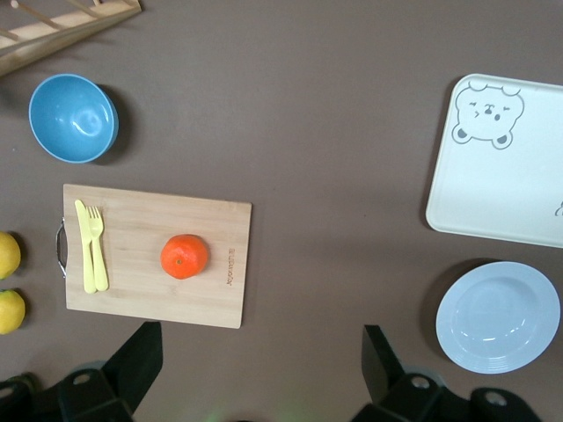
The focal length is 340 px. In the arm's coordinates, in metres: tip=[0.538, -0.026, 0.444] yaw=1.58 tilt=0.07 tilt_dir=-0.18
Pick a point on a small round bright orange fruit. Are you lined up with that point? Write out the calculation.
Small round bright orange fruit: pixel (185, 255)
Going straight down, the gripper lands at: (281, 210)
Error right in the image ≈ -0.157 m
Error up in the image ≈ -0.062 m
Image right, in the arm's axes = (cos(yaw), sin(yaw)) = (cos(1.58), sin(1.58)) = (-0.009, 1.000)
Image up, in the arm's axes = (-sin(yaw), cos(yaw)) = (-1.000, -0.009)
Move = error right × image right + error up × image up = -0.157 × (-0.009, 1.000) + (-0.062) × (-1.000, -0.009) = (0.063, -0.156) m
Target = tip + move = (0.538, -0.026) + (0.063, -0.156) = (0.601, -0.182) m
Length of the move = √(0.063² + (-0.156)²) = 0.168 m
Lined up (within 0.02 m)? 0.168 ≥ 0.02, so no
